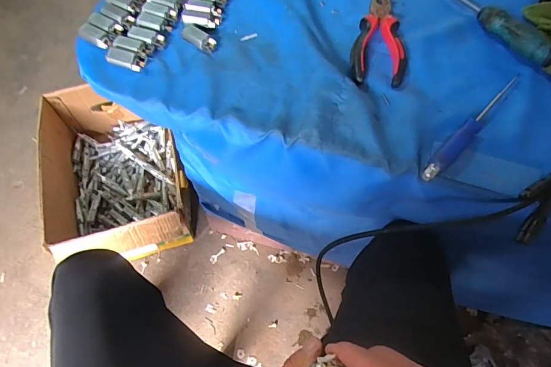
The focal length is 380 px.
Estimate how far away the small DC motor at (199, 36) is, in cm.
46.1
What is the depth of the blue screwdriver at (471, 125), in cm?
41.4
